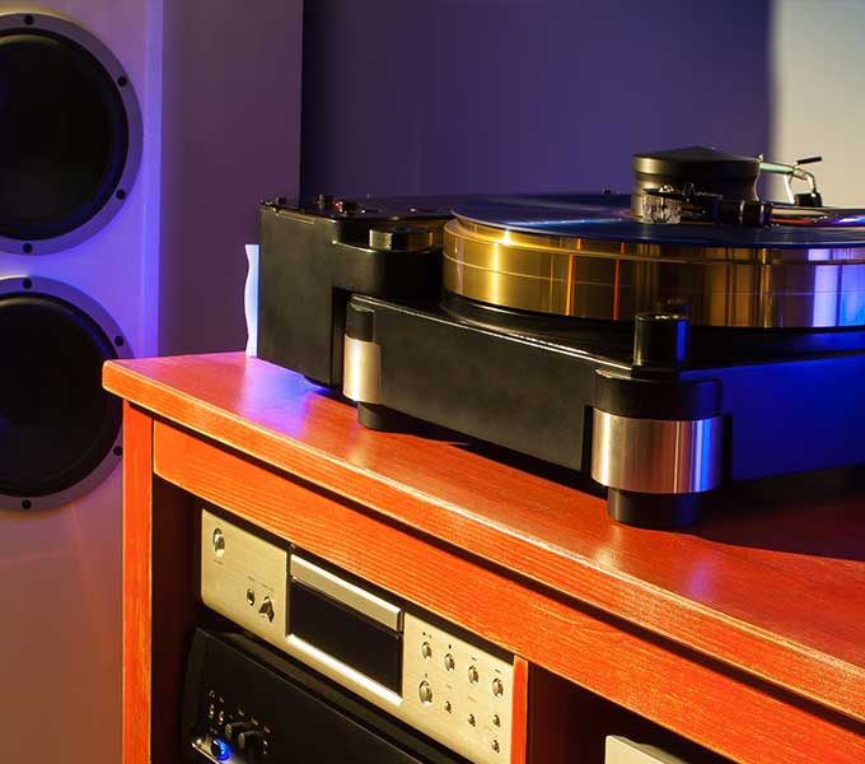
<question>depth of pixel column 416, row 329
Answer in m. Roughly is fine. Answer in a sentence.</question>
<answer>The distance from the camera to pixel column 416, row 329 is 1.9 meters.</answer>
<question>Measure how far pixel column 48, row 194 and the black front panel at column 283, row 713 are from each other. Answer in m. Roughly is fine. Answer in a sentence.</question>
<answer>The real-world distance between pixel column 48, row 194 and the black front panel at column 283, row 713 is approximately 1.2 meters.</answer>
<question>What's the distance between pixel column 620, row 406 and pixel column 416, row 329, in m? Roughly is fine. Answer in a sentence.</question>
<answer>In the real scene, pixel column 620, row 406 and pixel column 416, row 329 are separated by 0.3 meters, point to point.</answer>
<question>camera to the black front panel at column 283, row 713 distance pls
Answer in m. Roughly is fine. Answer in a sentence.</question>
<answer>In this image, the depth of the black front panel at column 283, row 713 is roughly 2.1 meters.</answer>
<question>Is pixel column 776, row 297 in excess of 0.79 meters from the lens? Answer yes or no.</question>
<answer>Yes.</answer>
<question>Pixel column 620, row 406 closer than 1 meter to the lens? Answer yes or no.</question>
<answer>No.</answer>
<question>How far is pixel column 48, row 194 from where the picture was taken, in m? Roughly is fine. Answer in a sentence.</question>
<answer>The estimated depth of pixel column 48, row 194 from the camera is 3.1 meters.</answer>
